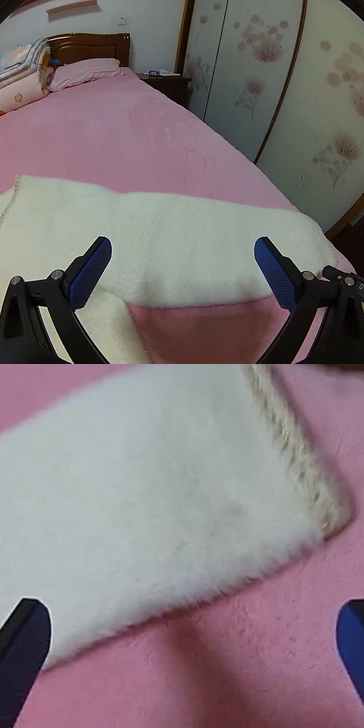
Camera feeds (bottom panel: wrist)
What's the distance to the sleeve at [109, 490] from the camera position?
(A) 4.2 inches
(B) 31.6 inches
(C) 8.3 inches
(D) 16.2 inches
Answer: C
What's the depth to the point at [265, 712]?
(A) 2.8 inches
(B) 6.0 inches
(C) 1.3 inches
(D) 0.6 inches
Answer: B
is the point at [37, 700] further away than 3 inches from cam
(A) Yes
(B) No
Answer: A
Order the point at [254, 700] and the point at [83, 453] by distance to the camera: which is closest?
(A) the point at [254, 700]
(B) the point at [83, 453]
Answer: A
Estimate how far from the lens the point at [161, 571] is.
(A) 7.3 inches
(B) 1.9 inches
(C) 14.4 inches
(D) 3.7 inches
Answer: A
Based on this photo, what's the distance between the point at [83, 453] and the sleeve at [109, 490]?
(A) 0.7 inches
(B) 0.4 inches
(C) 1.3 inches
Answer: C
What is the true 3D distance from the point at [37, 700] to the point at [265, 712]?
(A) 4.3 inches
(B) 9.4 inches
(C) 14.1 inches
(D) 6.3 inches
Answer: A
